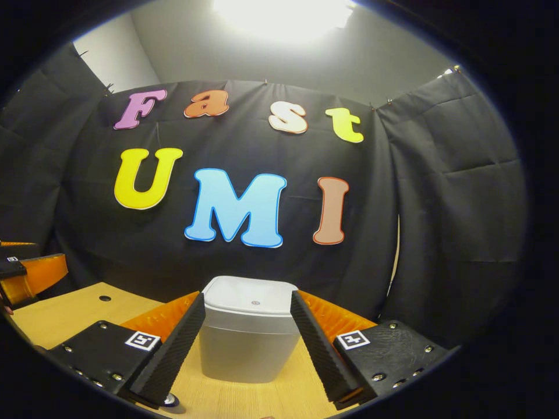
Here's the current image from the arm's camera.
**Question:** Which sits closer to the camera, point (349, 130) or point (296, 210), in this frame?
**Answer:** point (296, 210)

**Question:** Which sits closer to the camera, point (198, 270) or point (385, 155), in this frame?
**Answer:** point (198, 270)

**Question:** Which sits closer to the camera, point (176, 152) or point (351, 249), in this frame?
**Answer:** point (176, 152)

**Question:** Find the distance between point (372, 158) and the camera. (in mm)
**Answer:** roughly 663 millimetres

